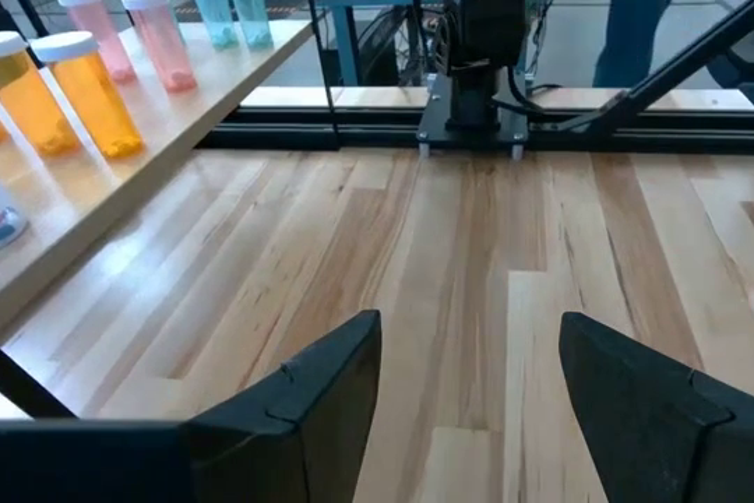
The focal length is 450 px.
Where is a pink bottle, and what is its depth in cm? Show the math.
Location: (151, 28)
Edges: (146, 50), (179, 34)
Size in the image = √((179 - 146)² + (50 - 34)²) = 37 px
Real size ≈ 2.6 cm
Depth = focal length × real size / size in the image = 450 × 2.6 / 37 = 31.6 cm
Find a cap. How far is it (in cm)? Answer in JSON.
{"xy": [64, 46], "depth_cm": 21.9}
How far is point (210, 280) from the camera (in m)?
0.400
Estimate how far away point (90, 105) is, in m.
0.241
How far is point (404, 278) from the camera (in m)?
0.390
